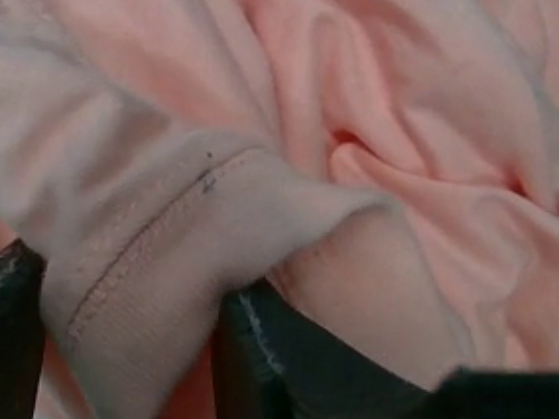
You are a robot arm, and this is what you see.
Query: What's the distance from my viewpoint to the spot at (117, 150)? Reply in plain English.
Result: About 4.8 in.
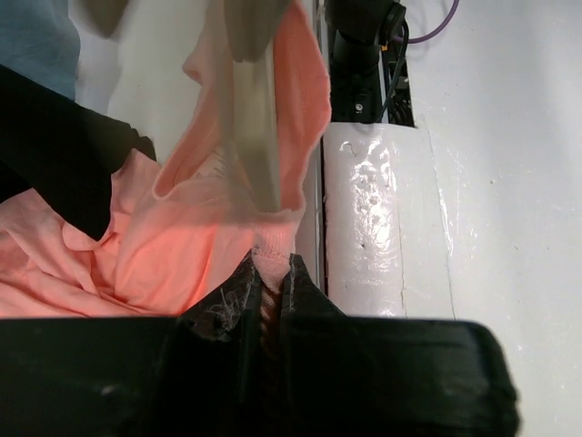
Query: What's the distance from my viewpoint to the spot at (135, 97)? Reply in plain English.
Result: About 19.5 in.
